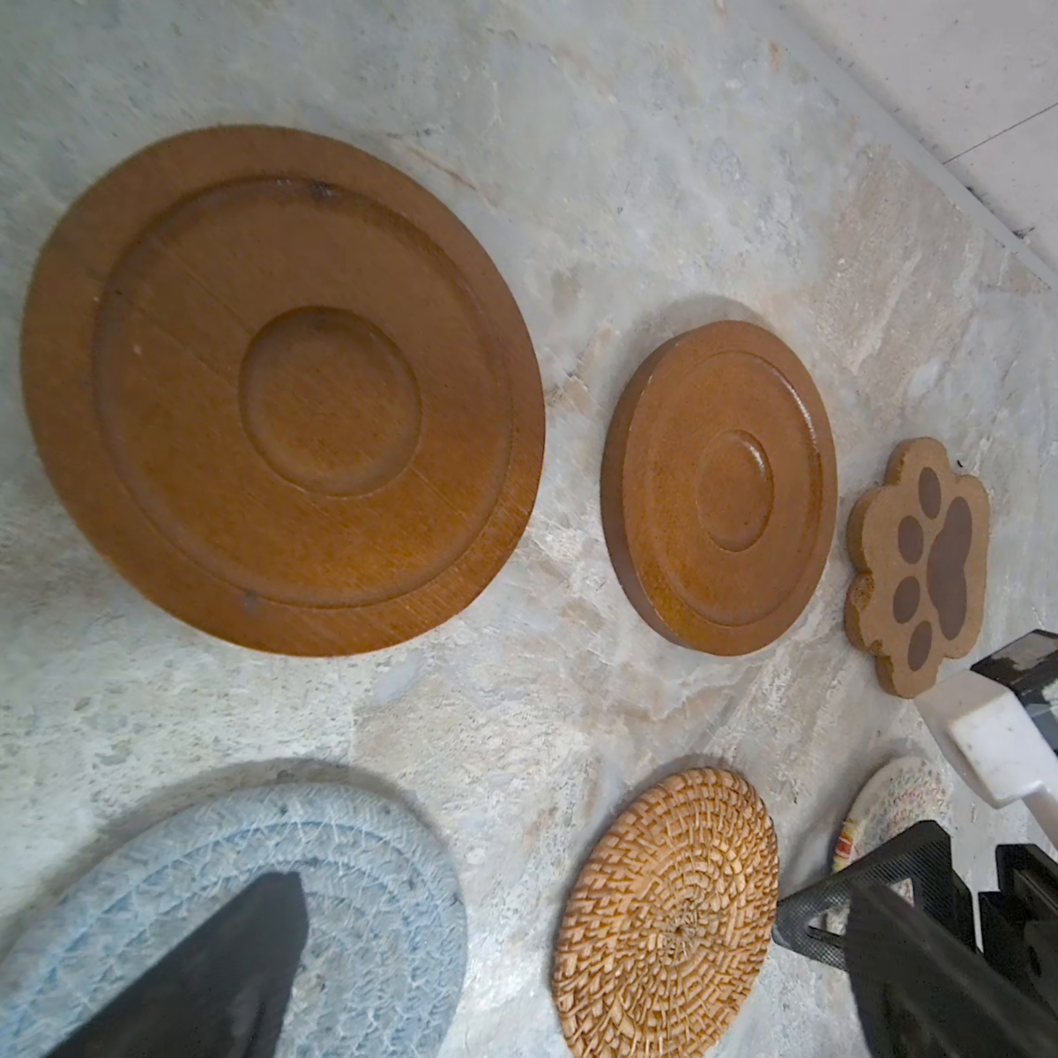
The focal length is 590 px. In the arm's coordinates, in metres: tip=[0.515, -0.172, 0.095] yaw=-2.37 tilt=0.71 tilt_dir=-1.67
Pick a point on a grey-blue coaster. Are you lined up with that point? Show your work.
Grey-blue coaster: at (380, 979)
Going straight down, the gripper lands at: (403, 752)
Gap right in the image ≈ -0.008 m
Gap up in the image ≈ -0.054 m
Image right, in the arm's axes = (cos(yaw), sin(yaw)) = (cos(-2.37), sin(-2.37)) = (-0.717, -0.697)
Image up, in the arm's axes = (-sin(yaw), cos(yaw)) = (0.697, -0.717)
Move = gap right * image right + gap up * image up = -0.008 * (-0.717, -0.697) + (-0.054) * (0.697, -0.717) = (-0.032, 0.044) m
Target = tip + move = (0.515, -0.172) + (-0.032, 0.044) = (0.483, -0.128) m
Length of the move = sqrt((-0.032)^2 + 0.044^2) = 0.054 m
Lined up (within 0.02 m)? 0.054 >= 0.02, so no
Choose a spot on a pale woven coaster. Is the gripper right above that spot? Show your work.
Pale woven coaster: at (662, 945)
Going straight down, the gripper lands at: (403, 752)
Gap right in the image ≈ 0.093 m
Gap up in the image ≈ -0.084 m
Image right, in the arm's axes = (cos(yaw), sin(yaw)) = (cos(-2.37), sin(-2.37)) = (-0.717, -0.697)
Image up, in the arm's axes = (-sin(yaw), cos(yaw)) = (0.697, -0.717)
Move = gap right * image right + gap up * image up = 0.093 * (-0.717, -0.697) + (-0.084) * (0.697, -0.717) = (-0.125, -0.005) m
Target = tip + move = (0.515, -0.172) + (-0.125, -0.005) = (0.390, -0.177) m
Length of the move = sqrt((-0.125)^2 + (-0.005)^2) = 0.125 m
Lined up (within 0.02 m)? 0.125 >= 0.02, so no
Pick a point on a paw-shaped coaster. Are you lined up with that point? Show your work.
Paw-shaped coaster: at (920, 519)
Going straight down, the gripper lands at: (403, 752)
Gap right in the image ≈ 0.247 m
Gap up in the image ≈ 0.064 m
Image right, in the arm's axes = (cos(yaw), sin(yaw)) = (cos(-2.37), sin(-2.37)) = (-0.717, -0.697)
Image up, in the arm's axes = (-sin(yaw), cos(yaw)) = (0.697, -0.717)
Move = gap right * image right + gap up * image up = 0.247 * (-0.717, -0.697) + 0.064 * (0.697, -0.717) = (-0.132, -0.218) m
Target = tip + move = (0.515, -0.172) + (-0.132, -0.218) = (0.383, -0.390) m
Length of the move = sqrt((-0.132)^2 + (-0.218)^2) = 0.255 m
Lined up (within 0.02 m)? 0.255 >= 0.02, so no
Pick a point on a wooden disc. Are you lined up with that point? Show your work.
Wooden disc: at (286, 380)
Going straight down, the gripper lands at: (403, 752)
Gap right in the image ≈ -0.030 m
Gap up in the image ≈ 0.088 m
Image right, in the arm's axes = (cos(yaw), sin(yaw)) = (cos(-2.37), sin(-2.37)) = (-0.717, -0.697)
Image up, in the arm's axes = (-sin(yaw), cos(yaw)) = (0.697, -0.717)
Move = gap right * image right + gap up * image up = -0.030 * (-0.717, -0.697) + 0.088 * (0.697, -0.717) = (0.083, -0.042) m
Target = tip + move = (0.515, -0.172) + (0.083, -0.042) = (0.598, -0.214) m
Length of the move = sqrt(0.083^2 + (-0.042)^2) = 0.093 m
Lined up (within 0.02 m)? 0.093 >= 0.02, so no
